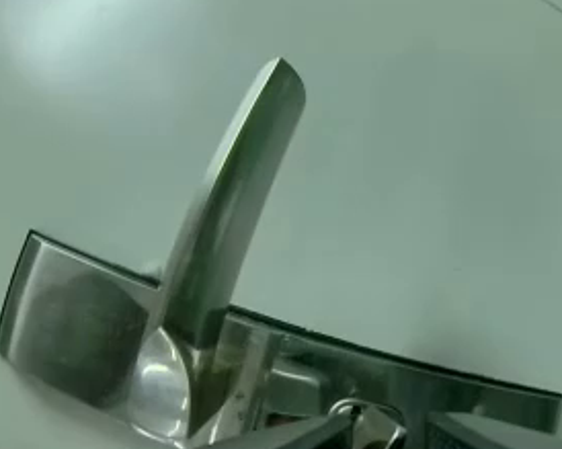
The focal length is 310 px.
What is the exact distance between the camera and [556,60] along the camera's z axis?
18.4 centimetres

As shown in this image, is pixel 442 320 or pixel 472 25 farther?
pixel 472 25

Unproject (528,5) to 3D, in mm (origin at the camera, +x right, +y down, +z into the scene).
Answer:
(218, -225, 204)

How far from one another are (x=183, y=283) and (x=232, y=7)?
8.08 inches

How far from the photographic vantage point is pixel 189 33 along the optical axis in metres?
0.199

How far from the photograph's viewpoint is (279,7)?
202 millimetres

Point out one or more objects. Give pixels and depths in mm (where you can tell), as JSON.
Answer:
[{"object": "handle", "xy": [238, 195], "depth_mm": 93}, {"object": "small metal key", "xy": [374, 439]}, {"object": "plate", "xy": [83, 331]}]

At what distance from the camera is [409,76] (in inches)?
7.10

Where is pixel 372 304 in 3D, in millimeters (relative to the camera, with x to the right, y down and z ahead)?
(44, 40, 144)

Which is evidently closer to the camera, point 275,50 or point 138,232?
point 138,232

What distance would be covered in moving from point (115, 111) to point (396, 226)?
0.585 feet

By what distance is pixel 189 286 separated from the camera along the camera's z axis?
8.8cm

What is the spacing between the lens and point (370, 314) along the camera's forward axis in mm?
142

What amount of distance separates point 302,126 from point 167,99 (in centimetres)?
8.3

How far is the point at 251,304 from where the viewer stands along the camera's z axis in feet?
0.489

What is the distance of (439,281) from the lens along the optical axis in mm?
144

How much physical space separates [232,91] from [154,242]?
3.77 inches

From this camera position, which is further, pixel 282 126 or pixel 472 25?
pixel 472 25
